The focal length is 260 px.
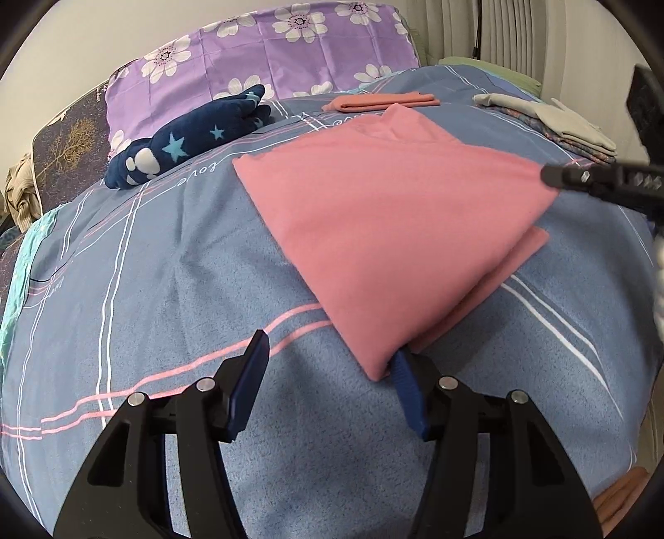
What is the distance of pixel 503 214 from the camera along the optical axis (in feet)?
0.445

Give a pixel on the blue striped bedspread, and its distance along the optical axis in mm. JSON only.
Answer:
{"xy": [166, 290], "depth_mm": 173}

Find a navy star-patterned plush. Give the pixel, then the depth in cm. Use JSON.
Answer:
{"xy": [187, 137], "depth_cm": 34.5}

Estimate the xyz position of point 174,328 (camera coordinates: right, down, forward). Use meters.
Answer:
(-0.106, 0.040, 0.150)

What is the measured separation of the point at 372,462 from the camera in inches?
3.57

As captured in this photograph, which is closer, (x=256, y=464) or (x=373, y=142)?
(x=256, y=464)

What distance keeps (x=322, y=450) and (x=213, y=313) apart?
0.108m

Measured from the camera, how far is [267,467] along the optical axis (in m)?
0.092

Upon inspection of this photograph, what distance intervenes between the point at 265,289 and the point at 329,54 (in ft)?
3.707

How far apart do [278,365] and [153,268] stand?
0.159 meters

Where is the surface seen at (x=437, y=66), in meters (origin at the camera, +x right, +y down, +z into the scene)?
(0.373, -0.701, 0.610)

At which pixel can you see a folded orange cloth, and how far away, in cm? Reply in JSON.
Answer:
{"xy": [378, 102], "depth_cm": 37.2}

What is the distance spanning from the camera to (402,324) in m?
0.113

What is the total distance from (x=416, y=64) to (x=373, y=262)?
1.312m

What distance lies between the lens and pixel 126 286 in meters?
0.185

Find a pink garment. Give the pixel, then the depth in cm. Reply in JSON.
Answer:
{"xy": [394, 224], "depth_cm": 14.7}

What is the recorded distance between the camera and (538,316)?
0.399ft

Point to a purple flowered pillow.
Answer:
(257, 54)

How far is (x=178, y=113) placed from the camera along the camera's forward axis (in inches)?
28.09

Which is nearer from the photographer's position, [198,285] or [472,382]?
[472,382]

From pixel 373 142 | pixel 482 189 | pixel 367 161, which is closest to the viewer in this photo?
pixel 482 189

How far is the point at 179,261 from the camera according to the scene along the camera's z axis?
192mm
